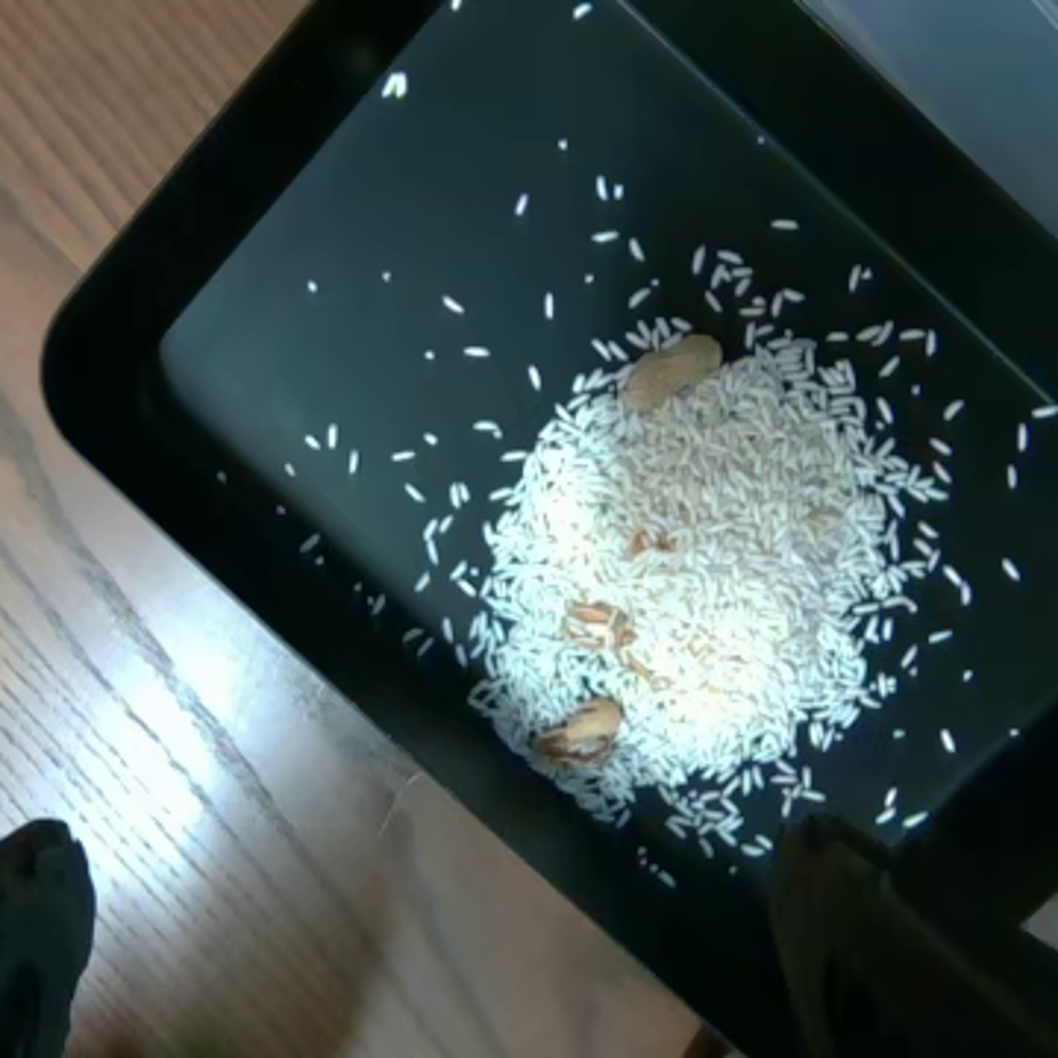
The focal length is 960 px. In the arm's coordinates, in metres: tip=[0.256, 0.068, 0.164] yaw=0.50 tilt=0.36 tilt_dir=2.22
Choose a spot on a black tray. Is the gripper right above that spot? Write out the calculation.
Black tray: pixel (703, 101)
Spot straight below the gripper: (452, 592)
Error right in the picture: about 0.064 m
Error up in the picture: about 0.131 m
Picture right, in the arm's axes = (cos(yaw), sin(yaw)) = (cos(0.50), sin(0.50)) = (0.878, 0.479)
Picture up, in the arm's axes = (-sin(yaw), cos(yaw)) = (-0.479, 0.878)
Move = error right * picture right + error up * picture up = 0.064 * (0.878, 0.479) + 0.131 * (-0.479, 0.878) = (-0.007, 0.146) m
Target = tip + move = (0.256, 0.068) + (-0.007, 0.146) = (0.249, 0.214) m
Distance to move = sqrt((-0.007)^2 + 0.146^2) = 0.146 m
Lined up (within 0.02 m)? 0.146 >= 0.02, so no
